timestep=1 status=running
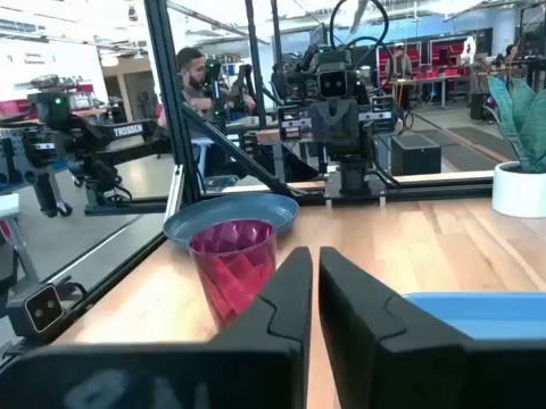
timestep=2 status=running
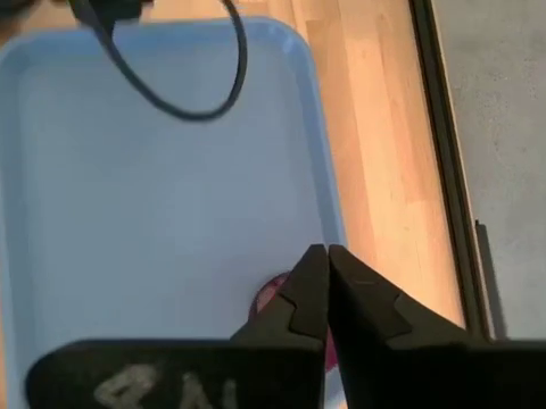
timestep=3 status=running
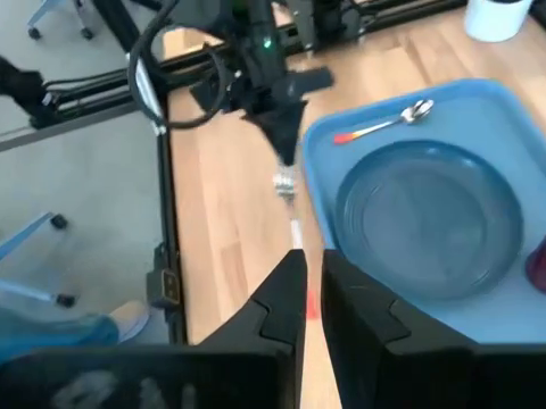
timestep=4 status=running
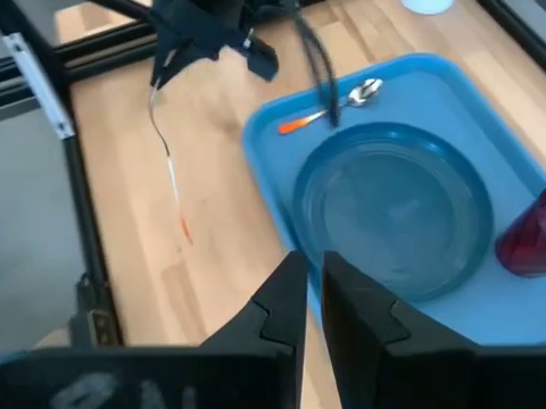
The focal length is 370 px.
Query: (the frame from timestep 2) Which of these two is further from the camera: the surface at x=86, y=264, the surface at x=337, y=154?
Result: The surface at x=337, y=154
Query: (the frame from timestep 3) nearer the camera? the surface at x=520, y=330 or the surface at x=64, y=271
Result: The surface at x=520, y=330
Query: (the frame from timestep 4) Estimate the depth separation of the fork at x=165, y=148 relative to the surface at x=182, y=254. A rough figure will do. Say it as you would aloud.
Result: Seven centimetres
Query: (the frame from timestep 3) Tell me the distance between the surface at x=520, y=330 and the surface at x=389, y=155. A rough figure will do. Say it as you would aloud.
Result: Twenty-nine centimetres
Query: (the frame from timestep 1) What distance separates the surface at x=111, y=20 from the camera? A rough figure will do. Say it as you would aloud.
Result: Four hundred thirty centimetres
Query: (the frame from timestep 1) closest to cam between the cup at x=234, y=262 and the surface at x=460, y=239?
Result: The cup at x=234, y=262
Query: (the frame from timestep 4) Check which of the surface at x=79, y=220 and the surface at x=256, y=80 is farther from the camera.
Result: The surface at x=256, y=80
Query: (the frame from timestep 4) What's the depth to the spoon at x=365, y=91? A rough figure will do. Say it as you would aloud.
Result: Fifty-four centimetres
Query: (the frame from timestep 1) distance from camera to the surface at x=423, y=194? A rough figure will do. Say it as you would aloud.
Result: Seventy-four centimetres
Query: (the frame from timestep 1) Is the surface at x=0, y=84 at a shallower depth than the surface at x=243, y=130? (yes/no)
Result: No
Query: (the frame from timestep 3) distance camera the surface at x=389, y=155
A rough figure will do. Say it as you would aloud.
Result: Fifty-seven centimetres
